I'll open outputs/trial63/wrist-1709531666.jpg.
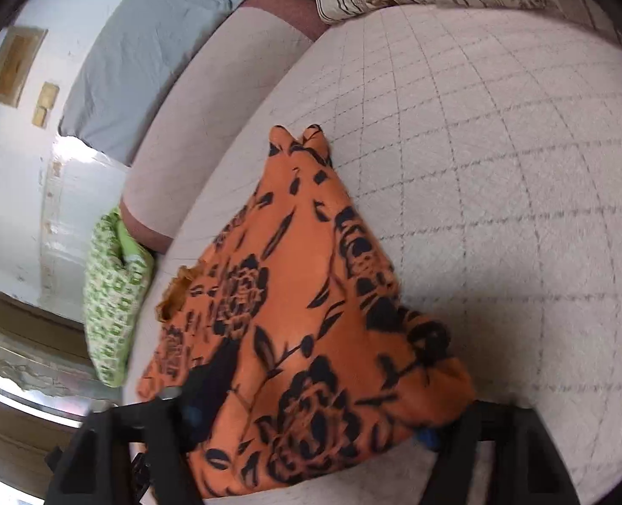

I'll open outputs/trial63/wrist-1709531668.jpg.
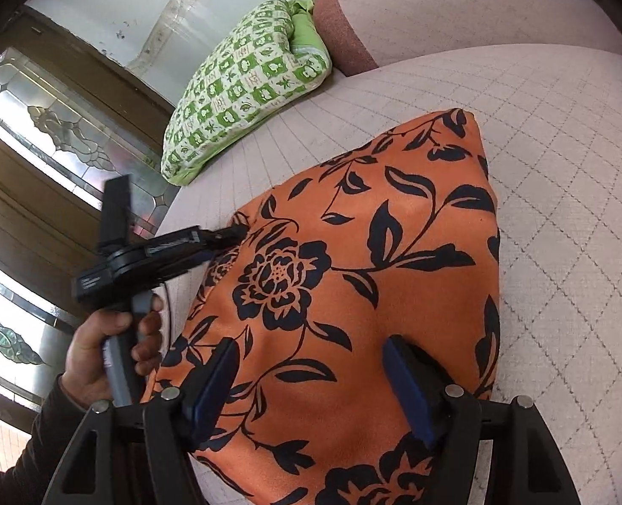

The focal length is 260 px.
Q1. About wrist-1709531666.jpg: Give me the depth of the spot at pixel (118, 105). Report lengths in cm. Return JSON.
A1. {"estimate_cm": 51.0}

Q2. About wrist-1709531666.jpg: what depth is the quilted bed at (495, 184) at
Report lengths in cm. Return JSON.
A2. {"estimate_cm": 10.7}

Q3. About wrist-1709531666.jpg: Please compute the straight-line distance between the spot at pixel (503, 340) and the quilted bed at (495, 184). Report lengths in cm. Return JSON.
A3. {"estimate_cm": 7.7}

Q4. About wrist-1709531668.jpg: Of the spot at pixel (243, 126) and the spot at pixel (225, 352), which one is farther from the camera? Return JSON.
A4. {"estimate": "spot at pixel (243, 126)"}

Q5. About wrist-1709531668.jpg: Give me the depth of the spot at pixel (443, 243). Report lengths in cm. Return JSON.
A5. {"estimate_cm": 11.5}

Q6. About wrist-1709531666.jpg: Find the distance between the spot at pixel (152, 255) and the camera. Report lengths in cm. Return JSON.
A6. {"estimate_cm": 69.0}

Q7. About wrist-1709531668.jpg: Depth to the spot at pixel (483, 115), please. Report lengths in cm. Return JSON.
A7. {"estimate_cm": 18.6}

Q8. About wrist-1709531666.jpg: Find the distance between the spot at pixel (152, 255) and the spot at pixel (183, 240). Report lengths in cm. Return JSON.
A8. {"estimate_cm": 26.7}

